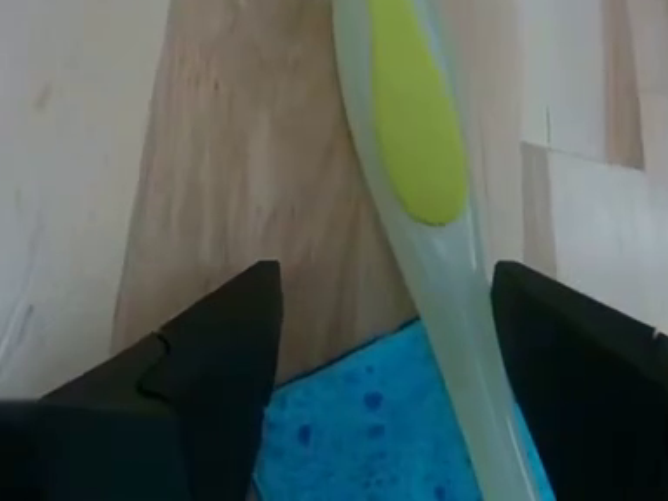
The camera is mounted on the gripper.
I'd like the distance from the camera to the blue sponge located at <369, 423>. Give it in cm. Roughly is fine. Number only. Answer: 10
